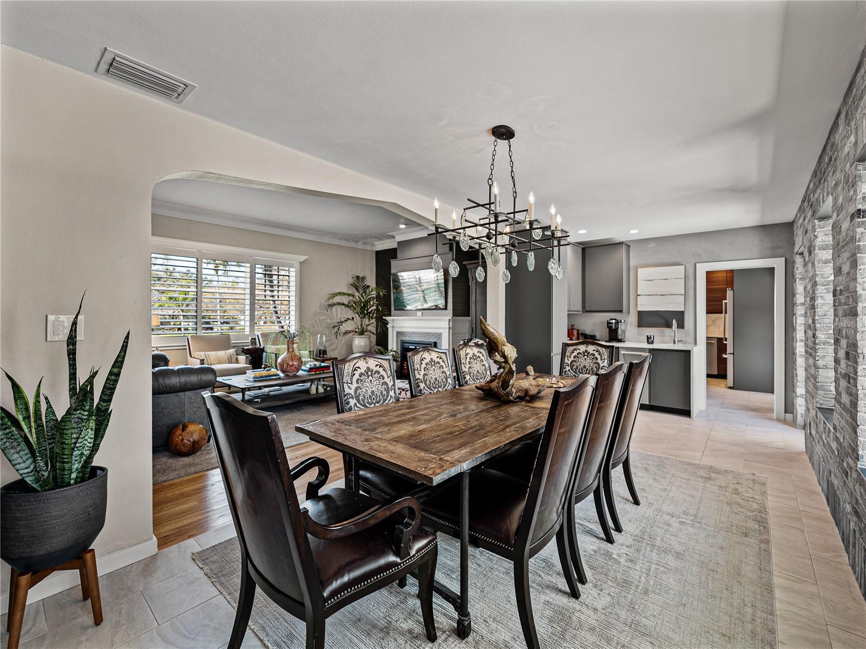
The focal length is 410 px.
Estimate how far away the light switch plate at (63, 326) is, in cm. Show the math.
Edges: (46, 328), (84, 328)
Real size ≈ 17.1 cm
Apparent size = 84 - 46 = 38 px
Distance = focal length · real size / apparent size = 410 · 17.1 / 38 = 184.5 cm
